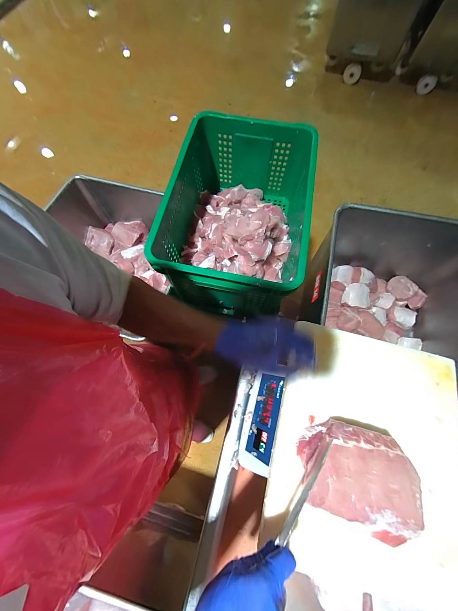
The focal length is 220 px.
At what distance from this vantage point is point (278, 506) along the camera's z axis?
1.112 ft

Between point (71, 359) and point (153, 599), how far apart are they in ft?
2.730

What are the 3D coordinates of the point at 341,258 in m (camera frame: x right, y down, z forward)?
(0.669, -0.281, 1.312)

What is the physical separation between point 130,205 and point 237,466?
1190mm

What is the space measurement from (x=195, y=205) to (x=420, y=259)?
115.9 centimetres

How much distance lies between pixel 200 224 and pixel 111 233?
2.322ft

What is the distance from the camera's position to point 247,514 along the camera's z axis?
488mm

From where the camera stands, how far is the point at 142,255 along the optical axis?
3.792 feet

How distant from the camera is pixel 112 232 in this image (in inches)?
46.16

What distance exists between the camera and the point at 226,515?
0.491 metres

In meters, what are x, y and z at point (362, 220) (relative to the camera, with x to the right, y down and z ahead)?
(0.612, -0.391, 1.010)

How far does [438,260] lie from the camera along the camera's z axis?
1076 millimetres

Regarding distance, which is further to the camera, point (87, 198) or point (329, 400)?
point (87, 198)

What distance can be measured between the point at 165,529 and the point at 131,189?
143.9cm

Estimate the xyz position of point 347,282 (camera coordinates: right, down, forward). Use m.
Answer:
(0.656, -0.127, 1.223)

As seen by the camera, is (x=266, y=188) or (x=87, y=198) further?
(x=87, y=198)

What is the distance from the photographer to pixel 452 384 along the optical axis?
40.4cm

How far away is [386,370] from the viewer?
0.420 m

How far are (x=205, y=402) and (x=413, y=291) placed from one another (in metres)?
1.336

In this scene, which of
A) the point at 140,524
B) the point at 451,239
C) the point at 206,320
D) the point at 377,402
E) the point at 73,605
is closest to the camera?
the point at 206,320

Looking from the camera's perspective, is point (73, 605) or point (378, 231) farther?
point (378, 231)

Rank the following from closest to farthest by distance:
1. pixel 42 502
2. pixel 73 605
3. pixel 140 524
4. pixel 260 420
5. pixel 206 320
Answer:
pixel 42 502 < pixel 206 320 < pixel 260 420 < pixel 73 605 < pixel 140 524

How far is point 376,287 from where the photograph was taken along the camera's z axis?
50.43 inches
